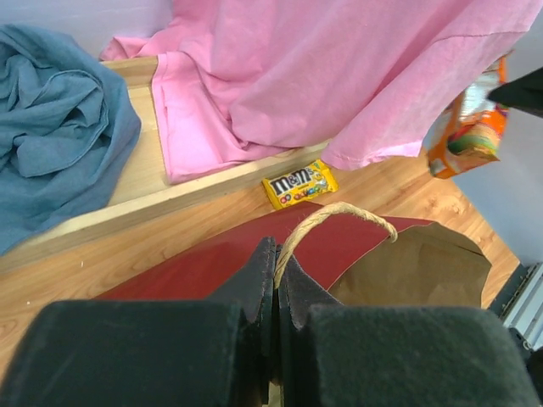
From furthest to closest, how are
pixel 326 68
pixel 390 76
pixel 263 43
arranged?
pixel 263 43 → pixel 326 68 → pixel 390 76

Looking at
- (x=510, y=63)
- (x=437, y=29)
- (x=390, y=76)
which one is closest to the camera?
(x=437, y=29)

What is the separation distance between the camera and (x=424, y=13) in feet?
0.97

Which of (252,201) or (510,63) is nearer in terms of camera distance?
(252,201)

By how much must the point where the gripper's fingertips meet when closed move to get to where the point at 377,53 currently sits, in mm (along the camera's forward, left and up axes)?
(195, -106, 179)

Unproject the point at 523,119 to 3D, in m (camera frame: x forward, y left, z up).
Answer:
(0.619, -0.468, 0.164)

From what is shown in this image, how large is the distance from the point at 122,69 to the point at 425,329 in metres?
0.56

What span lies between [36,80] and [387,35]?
37.9 centimetres

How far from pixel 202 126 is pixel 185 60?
10.9 centimetres

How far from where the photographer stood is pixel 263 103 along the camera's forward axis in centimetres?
47.2

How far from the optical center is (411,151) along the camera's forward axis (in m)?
0.41

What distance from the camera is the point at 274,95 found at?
45.2cm

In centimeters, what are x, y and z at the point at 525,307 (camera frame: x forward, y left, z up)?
(63.1, -48.0, -19.5)

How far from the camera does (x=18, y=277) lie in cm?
37.0

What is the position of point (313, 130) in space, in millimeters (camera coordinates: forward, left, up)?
(464, -51, 107)

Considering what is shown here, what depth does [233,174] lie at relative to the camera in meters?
0.47

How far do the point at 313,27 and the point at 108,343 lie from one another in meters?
0.41

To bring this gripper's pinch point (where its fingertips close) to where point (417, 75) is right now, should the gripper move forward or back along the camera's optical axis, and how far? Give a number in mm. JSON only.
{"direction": "forward", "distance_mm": 156}

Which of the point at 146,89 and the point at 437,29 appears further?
the point at 146,89

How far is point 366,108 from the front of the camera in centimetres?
35.5

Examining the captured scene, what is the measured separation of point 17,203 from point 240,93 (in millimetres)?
340

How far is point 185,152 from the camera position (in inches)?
19.82

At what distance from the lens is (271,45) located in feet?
1.53

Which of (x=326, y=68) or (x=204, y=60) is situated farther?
(x=204, y=60)

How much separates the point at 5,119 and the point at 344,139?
36.7 cm

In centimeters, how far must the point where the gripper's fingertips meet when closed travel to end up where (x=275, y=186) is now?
37.6

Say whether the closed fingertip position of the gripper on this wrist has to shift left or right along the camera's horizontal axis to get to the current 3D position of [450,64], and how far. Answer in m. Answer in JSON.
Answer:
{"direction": "right", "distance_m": 0.152}
